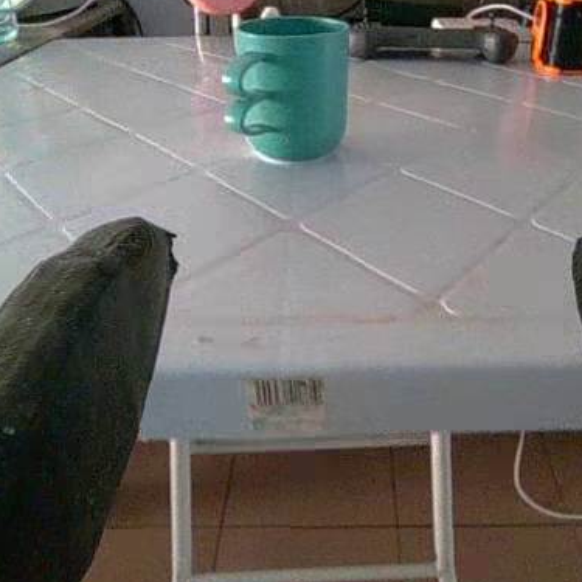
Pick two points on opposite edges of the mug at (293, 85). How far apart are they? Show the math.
Actual size ~ 8.8 cm
Opposite edges: (224, 85), (348, 85)
Size in pixels = 348 - 224 = 124 px
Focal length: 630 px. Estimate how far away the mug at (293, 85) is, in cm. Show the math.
Distance = focal length * actual size / size in pixels = 630 * 8.8 / 124 = 44.7 cm
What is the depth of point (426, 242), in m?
0.352
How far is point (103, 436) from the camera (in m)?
0.072
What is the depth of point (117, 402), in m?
0.077
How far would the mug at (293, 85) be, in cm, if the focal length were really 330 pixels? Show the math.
Distance = focal length * actual size / size in pixels = 330 * 8.8 / 124 = 23.4 cm
